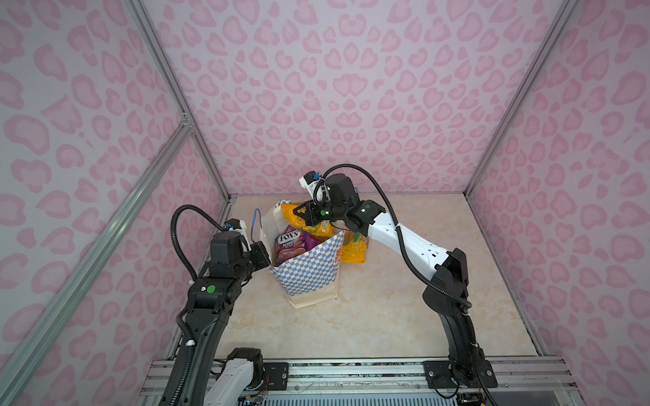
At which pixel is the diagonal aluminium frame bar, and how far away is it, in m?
(81, 275), 0.530 m
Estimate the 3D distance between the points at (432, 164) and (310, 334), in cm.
87.7
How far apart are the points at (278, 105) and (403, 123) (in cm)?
48.3
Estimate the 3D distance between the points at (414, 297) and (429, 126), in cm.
66.6
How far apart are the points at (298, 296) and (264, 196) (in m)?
0.597
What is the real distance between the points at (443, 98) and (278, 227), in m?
0.768
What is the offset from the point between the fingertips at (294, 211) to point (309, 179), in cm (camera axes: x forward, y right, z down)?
-7.8, 5.7, -8.6
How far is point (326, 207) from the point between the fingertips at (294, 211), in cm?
13.7
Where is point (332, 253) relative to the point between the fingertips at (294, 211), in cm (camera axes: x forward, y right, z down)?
-2.1, 12.0, 12.9
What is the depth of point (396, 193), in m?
1.252
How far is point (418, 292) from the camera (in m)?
0.924
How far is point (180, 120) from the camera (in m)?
0.910
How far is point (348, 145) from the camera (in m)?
1.059
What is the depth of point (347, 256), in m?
0.966
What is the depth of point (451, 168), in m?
1.162
